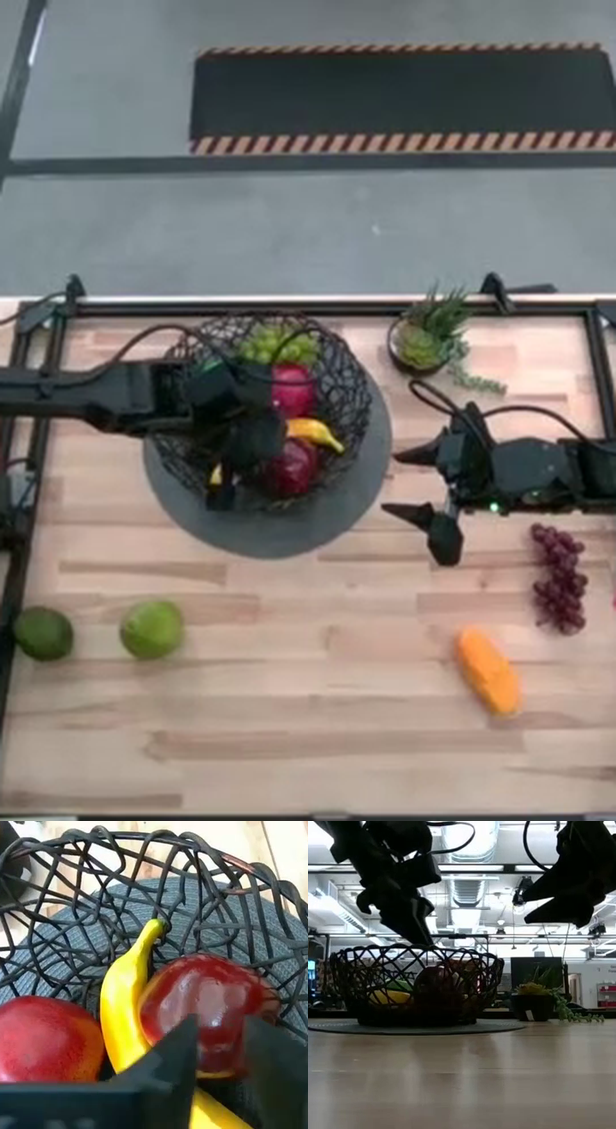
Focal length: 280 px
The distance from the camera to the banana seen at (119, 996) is 17.0 centimetres.
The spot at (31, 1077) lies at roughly 15.7 centimetres from the camera.
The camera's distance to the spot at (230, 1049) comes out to 12.5 centimetres.
